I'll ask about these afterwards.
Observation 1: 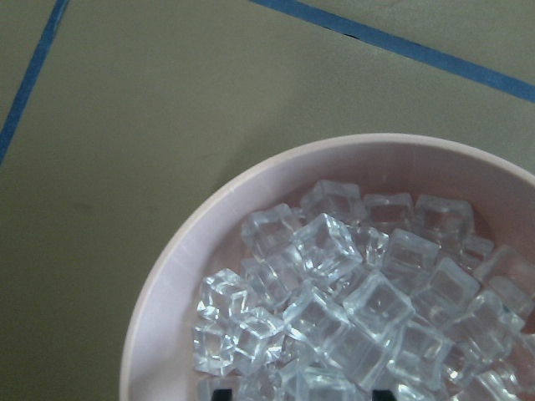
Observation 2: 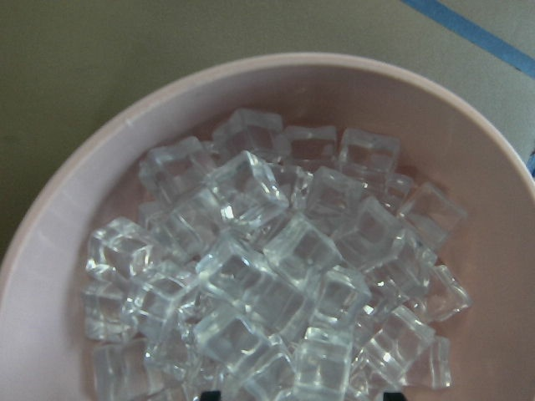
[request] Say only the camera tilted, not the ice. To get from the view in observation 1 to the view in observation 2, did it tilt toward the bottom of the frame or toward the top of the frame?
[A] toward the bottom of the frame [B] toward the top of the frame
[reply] A
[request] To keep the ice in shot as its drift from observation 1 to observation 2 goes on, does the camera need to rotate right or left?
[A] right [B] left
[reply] B
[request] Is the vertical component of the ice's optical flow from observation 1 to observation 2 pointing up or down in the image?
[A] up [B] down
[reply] A
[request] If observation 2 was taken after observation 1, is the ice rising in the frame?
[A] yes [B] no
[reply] A
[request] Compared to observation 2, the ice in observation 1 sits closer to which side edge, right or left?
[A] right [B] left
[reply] A
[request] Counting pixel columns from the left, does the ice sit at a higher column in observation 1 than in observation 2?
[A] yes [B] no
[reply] A
